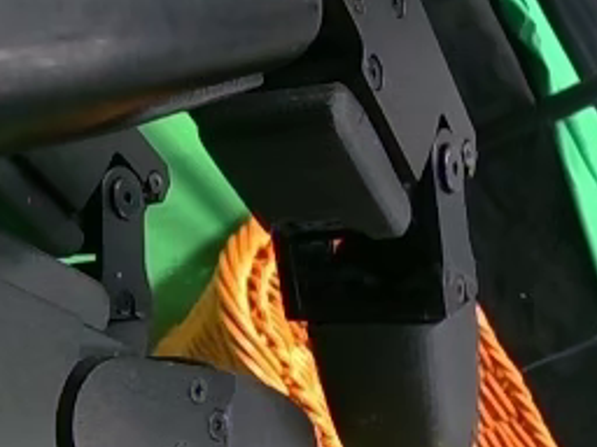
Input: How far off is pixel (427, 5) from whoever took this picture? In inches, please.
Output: Around 32.8 in.
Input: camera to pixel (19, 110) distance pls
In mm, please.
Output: I'd say 65 mm.
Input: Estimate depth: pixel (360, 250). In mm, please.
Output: It's about 139 mm away.
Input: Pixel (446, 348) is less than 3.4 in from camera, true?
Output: No
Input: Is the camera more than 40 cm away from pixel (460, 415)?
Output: No
